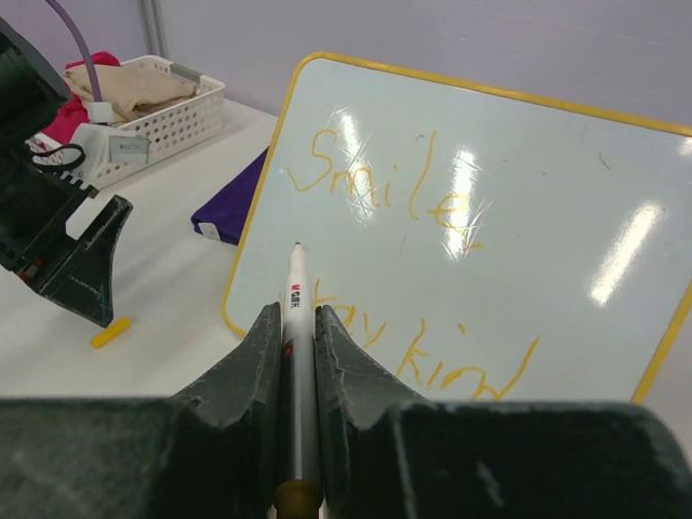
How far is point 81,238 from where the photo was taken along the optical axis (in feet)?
1.174

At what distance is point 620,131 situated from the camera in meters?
0.336

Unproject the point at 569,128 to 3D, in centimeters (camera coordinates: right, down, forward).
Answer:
(15.8, -9.4, 34.8)

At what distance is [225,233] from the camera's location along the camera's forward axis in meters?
0.580

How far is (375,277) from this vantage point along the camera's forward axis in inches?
15.93

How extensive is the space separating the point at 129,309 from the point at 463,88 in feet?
1.300

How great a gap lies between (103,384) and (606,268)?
1.418 feet

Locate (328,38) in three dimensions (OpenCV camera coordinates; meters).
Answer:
(-0.030, -0.350, 0.738)

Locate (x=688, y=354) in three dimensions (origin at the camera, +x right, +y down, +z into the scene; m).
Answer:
(0.362, 0.101, 0.528)

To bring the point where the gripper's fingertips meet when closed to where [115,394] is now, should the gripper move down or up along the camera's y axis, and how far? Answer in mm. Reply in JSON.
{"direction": "down", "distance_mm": 108}

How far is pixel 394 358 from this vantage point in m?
0.398

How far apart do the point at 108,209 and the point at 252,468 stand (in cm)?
35.7

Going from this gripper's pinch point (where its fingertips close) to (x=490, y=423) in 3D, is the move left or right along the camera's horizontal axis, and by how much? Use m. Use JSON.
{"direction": "right", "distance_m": 0.025}

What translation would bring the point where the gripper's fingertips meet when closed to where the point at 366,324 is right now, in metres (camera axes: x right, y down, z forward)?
(0.031, 0.039, 0.259)

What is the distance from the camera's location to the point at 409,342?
1.289ft

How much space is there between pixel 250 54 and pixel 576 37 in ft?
1.723

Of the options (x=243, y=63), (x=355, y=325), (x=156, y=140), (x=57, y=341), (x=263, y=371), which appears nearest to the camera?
(x=263, y=371)

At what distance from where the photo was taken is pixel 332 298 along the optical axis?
0.420 metres

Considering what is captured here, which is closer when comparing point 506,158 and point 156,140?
point 506,158

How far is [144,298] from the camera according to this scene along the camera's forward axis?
0.505m

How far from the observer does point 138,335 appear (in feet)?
1.530

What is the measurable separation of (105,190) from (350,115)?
0.426 metres

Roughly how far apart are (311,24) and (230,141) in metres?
0.227

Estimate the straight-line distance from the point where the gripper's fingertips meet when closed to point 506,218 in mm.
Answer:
258

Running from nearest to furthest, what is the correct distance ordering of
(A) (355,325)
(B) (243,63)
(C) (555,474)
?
(C) (555,474), (A) (355,325), (B) (243,63)

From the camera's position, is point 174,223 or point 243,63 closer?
point 174,223

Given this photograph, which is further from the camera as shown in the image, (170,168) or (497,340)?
(170,168)
